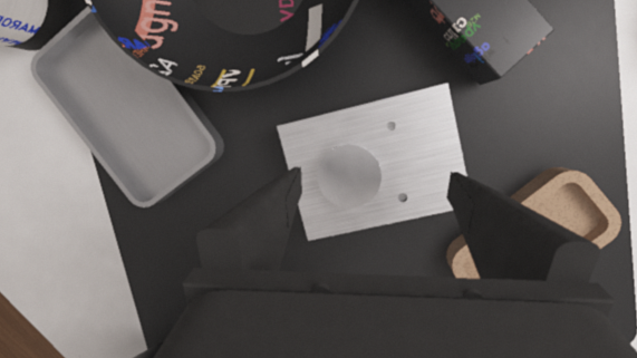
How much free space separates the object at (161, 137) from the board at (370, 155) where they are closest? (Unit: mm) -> 46 millimetres
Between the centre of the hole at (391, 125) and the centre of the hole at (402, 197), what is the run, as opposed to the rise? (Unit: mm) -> 45 millimetres
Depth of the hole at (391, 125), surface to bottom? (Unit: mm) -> 3 millimetres
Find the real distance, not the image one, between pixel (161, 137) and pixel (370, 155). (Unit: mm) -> 148 millimetres
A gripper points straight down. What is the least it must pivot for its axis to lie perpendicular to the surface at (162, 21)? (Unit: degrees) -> 42 degrees
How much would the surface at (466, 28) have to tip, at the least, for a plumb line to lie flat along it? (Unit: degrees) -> 89 degrees
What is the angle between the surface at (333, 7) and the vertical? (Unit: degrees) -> 45 degrees
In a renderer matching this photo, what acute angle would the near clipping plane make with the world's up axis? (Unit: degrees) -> 75 degrees
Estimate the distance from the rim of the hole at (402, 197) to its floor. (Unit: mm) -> 4 millimetres
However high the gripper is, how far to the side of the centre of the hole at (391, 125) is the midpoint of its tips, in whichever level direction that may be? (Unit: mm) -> 29 millimetres
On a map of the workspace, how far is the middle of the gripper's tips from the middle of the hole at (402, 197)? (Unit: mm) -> 26 millimetres
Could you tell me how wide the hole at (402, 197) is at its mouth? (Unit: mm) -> 6 millimetres
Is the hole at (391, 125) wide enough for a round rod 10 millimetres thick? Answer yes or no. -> no
